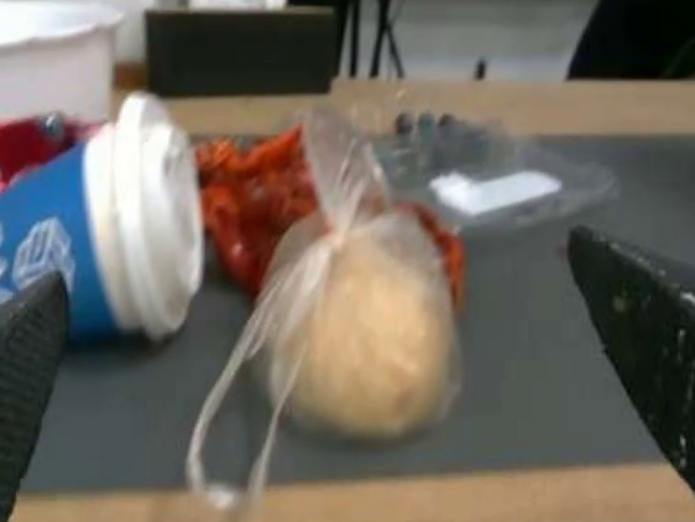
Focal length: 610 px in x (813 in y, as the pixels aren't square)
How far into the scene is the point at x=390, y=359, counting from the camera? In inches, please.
around 10 in
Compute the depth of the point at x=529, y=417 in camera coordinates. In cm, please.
around 28 cm
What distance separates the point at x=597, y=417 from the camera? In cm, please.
around 28 cm
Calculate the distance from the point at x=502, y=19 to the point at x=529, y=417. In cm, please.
around 287 cm
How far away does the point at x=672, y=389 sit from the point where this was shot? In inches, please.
around 4 in
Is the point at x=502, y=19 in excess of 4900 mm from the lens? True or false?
false
